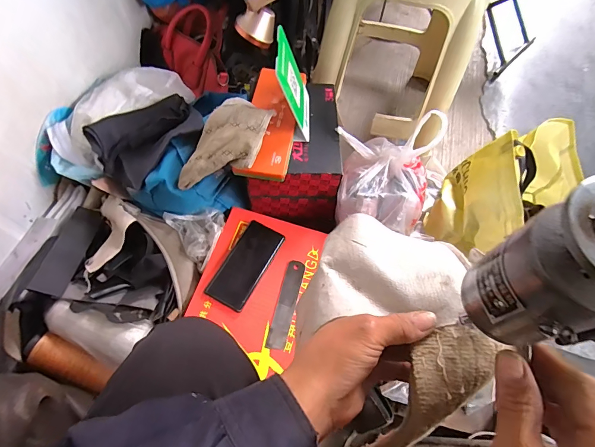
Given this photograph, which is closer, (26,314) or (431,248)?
(431,248)

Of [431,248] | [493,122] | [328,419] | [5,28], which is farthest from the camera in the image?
[493,122]

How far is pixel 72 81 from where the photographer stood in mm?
624

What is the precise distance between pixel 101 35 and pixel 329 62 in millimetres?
430

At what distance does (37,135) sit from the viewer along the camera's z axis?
58.0cm

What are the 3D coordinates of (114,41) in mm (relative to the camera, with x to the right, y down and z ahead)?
(-360, -357, 694)

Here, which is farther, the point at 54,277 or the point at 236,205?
the point at 236,205

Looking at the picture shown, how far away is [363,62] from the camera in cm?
95.5

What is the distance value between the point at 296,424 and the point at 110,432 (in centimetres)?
12.0

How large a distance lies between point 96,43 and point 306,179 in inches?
18.41

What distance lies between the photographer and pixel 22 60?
0.527 metres

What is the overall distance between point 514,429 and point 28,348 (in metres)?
0.624

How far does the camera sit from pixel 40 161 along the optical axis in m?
0.597

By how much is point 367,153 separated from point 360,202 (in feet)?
0.357

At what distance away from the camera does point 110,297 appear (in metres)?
0.557

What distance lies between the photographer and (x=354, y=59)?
956mm

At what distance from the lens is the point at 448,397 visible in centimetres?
26.6

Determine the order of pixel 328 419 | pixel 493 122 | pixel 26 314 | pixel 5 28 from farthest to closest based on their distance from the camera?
1. pixel 493 122
2. pixel 26 314
3. pixel 5 28
4. pixel 328 419

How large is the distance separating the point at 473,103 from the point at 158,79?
777 mm

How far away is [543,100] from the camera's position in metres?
0.974

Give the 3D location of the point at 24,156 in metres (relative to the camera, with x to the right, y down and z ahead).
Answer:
(-0.439, -0.108, 0.567)

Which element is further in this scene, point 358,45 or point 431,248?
point 358,45

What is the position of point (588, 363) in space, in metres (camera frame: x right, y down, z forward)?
(0.237, 0.114, 0.287)
